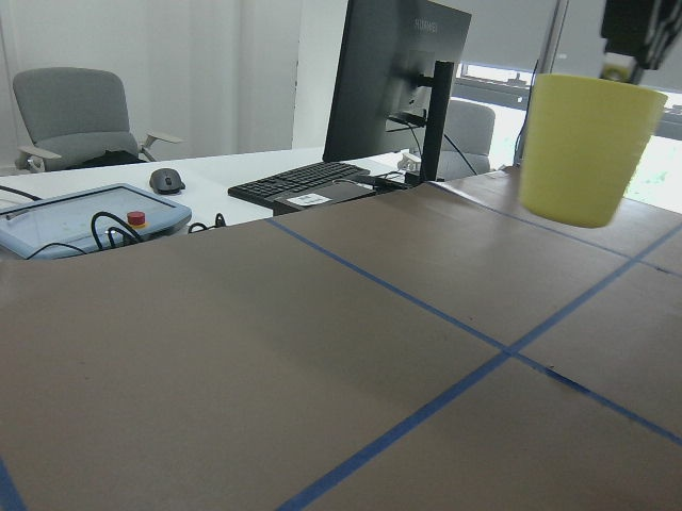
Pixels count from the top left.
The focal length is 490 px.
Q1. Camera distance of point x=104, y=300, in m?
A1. Roughly 0.481 m

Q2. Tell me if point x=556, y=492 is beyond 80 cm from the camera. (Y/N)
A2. N

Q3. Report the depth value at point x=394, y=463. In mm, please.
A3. Roughly 338 mm

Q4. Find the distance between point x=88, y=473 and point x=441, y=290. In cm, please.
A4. Roughly 40.3 cm

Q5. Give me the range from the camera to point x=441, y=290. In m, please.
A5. Roughly 0.584 m

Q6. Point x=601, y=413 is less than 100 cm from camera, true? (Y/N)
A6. Y

